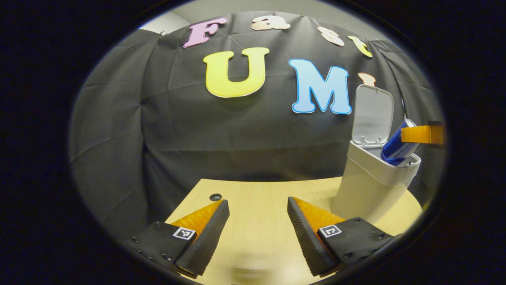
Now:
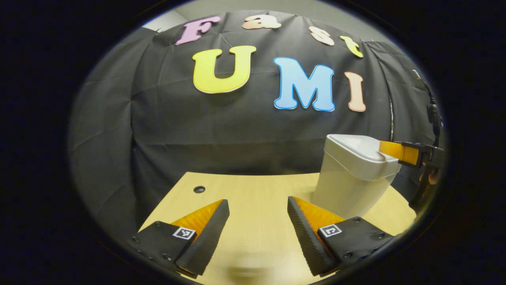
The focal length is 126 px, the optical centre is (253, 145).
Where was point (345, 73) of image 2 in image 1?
[359, 74]
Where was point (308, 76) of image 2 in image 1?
[324, 79]
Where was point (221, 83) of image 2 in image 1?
[236, 86]
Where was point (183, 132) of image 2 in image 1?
[197, 138]
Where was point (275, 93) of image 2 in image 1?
[293, 97]
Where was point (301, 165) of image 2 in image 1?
[319, 170]
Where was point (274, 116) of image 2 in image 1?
[293, 120]
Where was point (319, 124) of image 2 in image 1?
[337, 128]
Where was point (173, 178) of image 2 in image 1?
[188, 185]
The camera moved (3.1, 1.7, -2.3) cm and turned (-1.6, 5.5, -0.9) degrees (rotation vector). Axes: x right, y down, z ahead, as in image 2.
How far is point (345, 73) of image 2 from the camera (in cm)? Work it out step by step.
Same point in image 1: (359, 74)
Lens distortion: too large to triangulate
Depth ≈ 54.0 cm
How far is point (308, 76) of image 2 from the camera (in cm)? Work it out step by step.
Same point in image 1: (324, 79)
Lens distortion: too large to triangulate
Depth ≈ 55.2 cm
